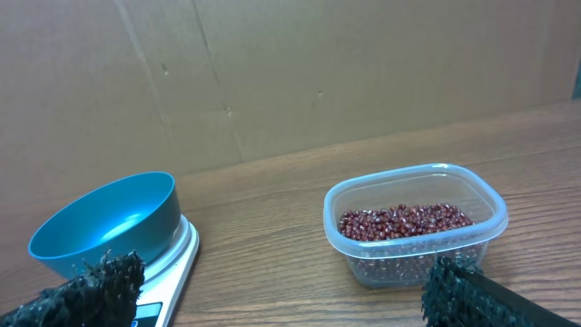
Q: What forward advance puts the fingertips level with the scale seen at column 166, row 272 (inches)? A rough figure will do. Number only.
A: 7
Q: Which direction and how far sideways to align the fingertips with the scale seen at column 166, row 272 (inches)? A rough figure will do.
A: left: 6
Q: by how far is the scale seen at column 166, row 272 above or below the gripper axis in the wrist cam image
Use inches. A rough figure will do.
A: down: 8
